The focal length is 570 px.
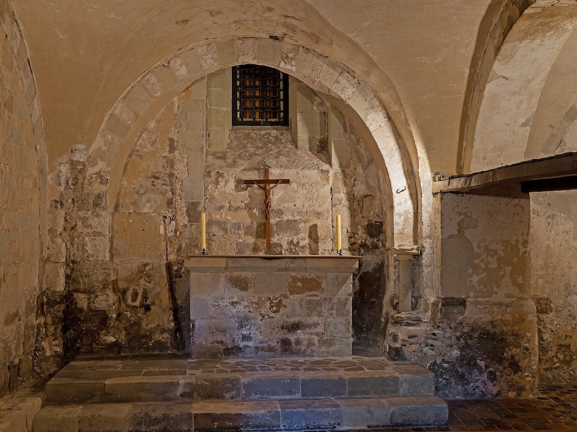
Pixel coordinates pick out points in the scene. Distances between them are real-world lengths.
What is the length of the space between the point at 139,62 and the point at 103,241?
1831mm

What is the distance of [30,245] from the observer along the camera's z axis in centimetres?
505

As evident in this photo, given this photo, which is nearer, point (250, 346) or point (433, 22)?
point (433, 22)

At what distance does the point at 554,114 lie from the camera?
5874 mm

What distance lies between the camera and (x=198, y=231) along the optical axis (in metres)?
6.37

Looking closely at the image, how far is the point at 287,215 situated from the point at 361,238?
0.91 metres

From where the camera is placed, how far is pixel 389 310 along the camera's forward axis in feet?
19.8

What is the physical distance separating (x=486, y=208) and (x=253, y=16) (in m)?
2.87

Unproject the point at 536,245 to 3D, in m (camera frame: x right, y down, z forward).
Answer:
(2.63, 0.32, 6.06)

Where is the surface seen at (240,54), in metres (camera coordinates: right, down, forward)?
(-0.51, -1.73, 6.04)

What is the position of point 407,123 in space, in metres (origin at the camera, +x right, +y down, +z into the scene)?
(1.15, -0.89, 5.47)

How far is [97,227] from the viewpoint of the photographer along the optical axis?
5.70m

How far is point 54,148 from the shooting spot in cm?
545

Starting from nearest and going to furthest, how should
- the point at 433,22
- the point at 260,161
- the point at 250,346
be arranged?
1. the point at 433,22
2. the point at 250,346
3. the point at 260,161

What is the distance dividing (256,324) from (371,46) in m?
2.84

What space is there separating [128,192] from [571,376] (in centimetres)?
514

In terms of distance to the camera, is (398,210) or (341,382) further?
(398,210)

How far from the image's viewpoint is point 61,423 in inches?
170

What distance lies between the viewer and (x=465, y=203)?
17.6 feet

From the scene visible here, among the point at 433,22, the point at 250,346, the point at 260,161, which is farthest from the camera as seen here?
the point at 260,161

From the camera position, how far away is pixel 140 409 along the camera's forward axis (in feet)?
14.7

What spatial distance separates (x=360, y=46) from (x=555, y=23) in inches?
61.6

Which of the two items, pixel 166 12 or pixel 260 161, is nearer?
pixel 166 12
